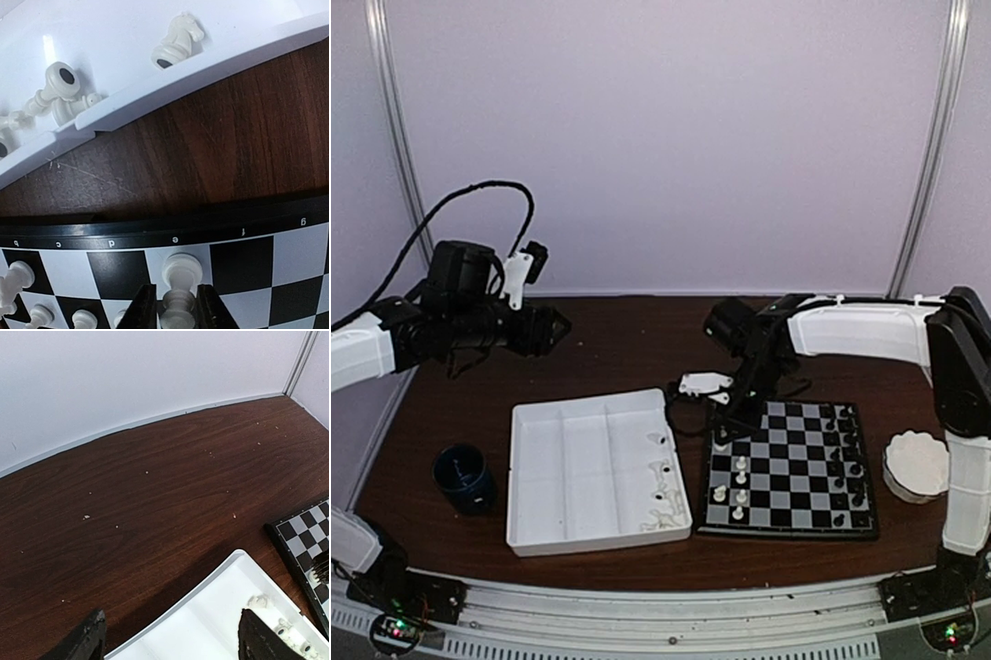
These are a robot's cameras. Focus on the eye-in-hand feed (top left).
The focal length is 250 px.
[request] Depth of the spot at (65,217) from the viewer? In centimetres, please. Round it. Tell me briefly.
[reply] Measured from the camera, the spot at (65,217) is 13 centimetres away.
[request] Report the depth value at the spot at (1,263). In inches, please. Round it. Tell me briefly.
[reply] The estimated depth of the spot at (1,263) from the camera is 5 inches.
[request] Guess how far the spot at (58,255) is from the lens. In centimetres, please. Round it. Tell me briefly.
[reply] The spot at (58,255) appears at a camera distance of 12 centimetres.
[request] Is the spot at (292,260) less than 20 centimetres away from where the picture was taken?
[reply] yep
